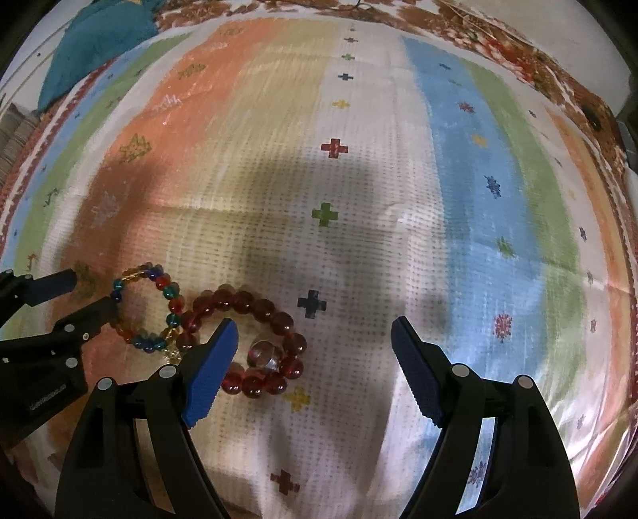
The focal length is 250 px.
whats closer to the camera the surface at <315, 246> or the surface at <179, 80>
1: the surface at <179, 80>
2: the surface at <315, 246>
2
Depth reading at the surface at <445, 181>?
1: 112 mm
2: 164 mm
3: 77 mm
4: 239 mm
2
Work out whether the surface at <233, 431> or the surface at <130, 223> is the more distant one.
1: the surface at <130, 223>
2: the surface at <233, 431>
1
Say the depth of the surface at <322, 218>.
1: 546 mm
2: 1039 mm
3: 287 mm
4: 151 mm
4
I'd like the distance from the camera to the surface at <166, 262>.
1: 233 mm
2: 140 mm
2
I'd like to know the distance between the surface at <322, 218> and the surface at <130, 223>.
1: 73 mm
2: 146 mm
2
